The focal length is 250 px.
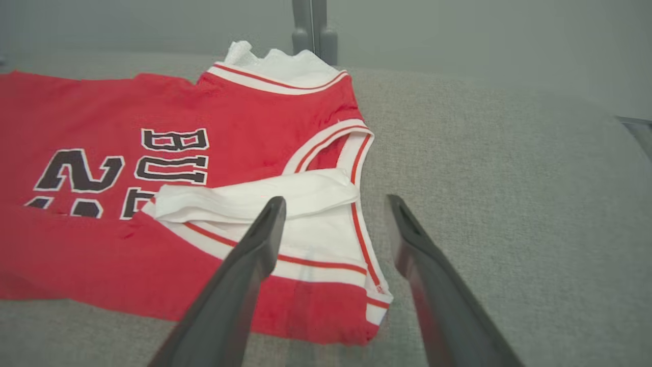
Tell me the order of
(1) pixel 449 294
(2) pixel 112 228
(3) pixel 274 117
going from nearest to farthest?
(1) pixel 449 294 → (2) pixel 112 228 → (3) pixel 274 117

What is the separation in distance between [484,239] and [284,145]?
177mm

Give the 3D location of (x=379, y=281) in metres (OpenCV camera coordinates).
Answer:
(0.036, 0.066, 0.166)

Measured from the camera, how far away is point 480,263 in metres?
0.176

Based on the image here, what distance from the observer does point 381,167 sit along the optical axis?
0.712 feet

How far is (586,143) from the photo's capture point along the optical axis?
0.239m

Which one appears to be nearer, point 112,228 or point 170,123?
point 112,228

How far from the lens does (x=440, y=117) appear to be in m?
0.252

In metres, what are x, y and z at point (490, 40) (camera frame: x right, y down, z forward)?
(0.358, -0.307, 0.528)

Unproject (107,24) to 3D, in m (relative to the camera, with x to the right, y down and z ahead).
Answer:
(-0.534, -0.389, 0.586)

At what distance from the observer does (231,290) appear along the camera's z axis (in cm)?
6.6

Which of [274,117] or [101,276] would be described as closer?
[101,276]

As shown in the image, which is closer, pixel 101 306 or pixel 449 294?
pixel 449 294

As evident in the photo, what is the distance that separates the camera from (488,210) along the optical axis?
19.8cm

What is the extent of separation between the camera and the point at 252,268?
2.93 inches

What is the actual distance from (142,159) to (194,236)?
3.94 inches

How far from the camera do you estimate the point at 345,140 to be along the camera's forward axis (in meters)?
0.228

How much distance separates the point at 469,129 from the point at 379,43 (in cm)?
41.8

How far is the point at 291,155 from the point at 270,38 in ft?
1.627

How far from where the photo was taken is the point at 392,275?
17.2 centimetres

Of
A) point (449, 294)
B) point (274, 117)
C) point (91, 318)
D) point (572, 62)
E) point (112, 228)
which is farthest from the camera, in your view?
point (572, 62)

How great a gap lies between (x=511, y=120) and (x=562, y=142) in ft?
0.167

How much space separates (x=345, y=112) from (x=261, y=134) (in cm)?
8.1
